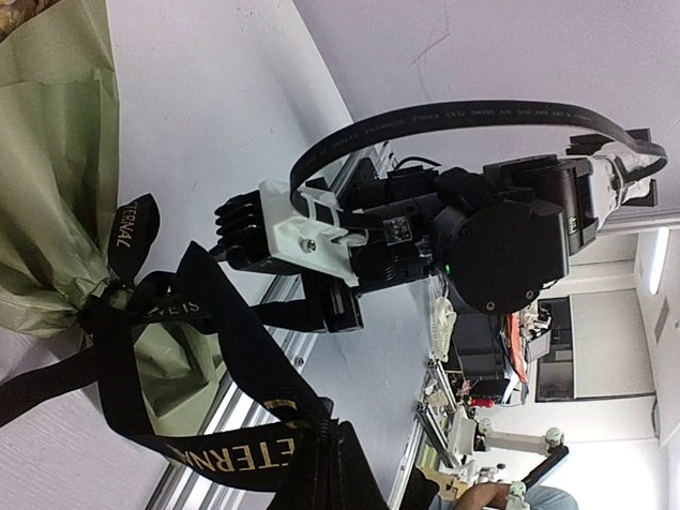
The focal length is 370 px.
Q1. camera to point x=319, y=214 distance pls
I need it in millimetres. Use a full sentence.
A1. The camera sees point x=319, y=214 at a depth of 176 mm.

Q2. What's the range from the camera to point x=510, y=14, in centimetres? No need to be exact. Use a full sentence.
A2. Relative to the camera, point x=510, y=14 sits at a depth of 44 cm.

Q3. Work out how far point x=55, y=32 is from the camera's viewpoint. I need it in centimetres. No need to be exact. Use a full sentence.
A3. Looking through the camera, point x=55, y=32 is about 16 cm away.

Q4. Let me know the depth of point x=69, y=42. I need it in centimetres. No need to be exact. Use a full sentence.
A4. The z-distance from the camera to point x=69, y=42 is 17 cm.

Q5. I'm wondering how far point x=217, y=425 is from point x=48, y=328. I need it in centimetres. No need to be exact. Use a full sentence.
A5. The distance of point x=48, y=328 from point x=217, y=425 is about 20 cm.

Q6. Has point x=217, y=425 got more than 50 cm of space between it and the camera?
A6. No.

